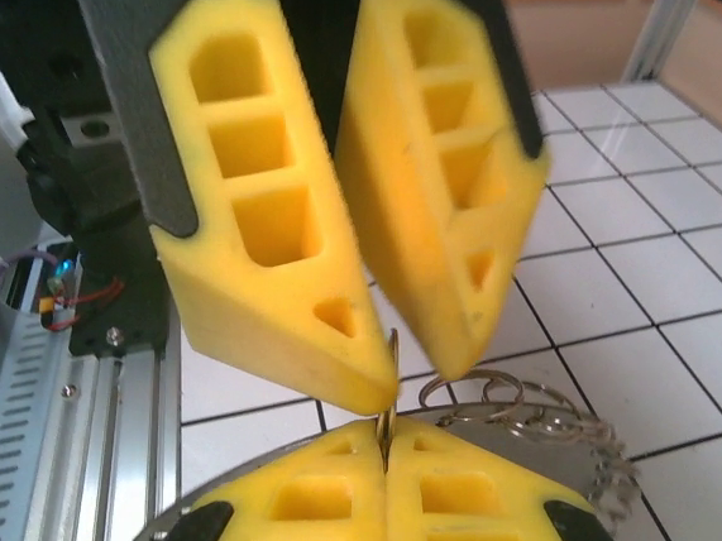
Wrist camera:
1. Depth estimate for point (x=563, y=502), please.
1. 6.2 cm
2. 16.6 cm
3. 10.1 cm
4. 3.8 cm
1. 6.2 cm
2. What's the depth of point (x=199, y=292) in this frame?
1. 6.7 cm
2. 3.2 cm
1. 6.7 cm
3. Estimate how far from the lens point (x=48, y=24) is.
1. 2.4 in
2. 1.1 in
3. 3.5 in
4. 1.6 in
3. 3.5 in
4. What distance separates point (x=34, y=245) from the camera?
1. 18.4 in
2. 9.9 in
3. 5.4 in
1. 18.4 in
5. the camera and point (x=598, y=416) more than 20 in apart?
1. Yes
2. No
2. No
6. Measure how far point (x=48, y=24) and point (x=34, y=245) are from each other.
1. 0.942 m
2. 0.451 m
2. 0.451 m
